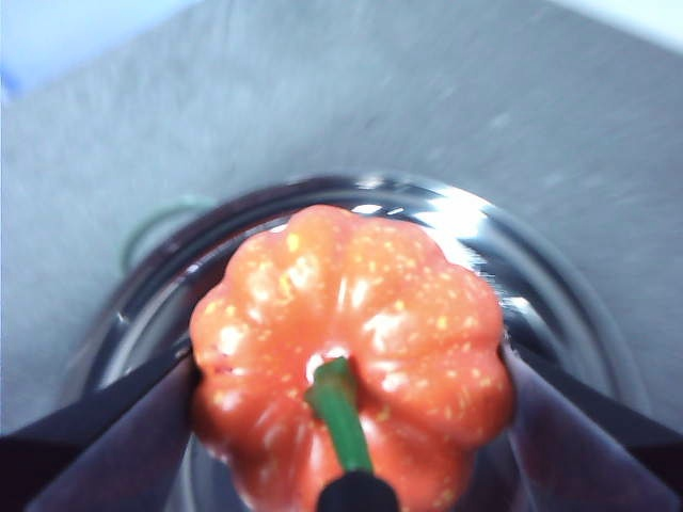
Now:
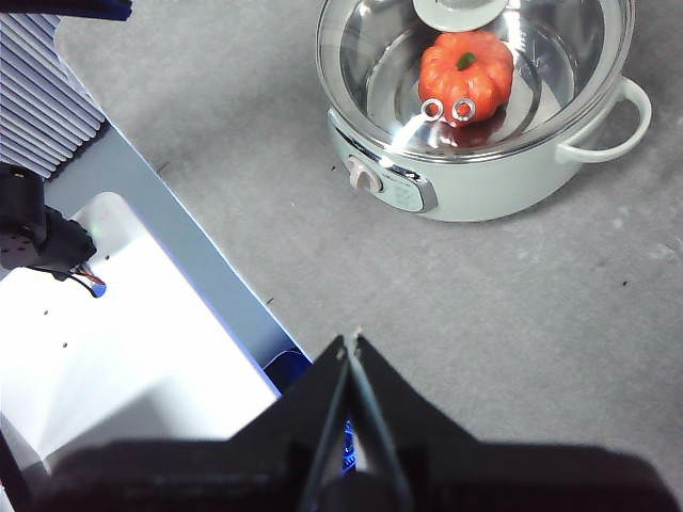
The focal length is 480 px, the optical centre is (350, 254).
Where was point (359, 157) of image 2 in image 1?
out of view
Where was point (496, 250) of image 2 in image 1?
out of view
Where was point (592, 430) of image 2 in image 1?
out of view
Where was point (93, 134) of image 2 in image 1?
out of view
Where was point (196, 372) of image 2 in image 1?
out of view
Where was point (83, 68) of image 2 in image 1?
out of view
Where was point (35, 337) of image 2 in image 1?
out of view
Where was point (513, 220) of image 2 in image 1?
out of view
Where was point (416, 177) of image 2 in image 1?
out of view
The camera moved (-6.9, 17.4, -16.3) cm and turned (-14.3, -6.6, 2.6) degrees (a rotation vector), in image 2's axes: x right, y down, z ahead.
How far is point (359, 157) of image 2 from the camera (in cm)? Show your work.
Match in image 1: out of view, so can't triangulate
Depth by eye ≈ 39.5 cm
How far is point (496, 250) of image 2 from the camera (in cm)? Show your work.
Match in image 1: out of view, so can't triangulate
Depth by eye ≈ 45.2 cm
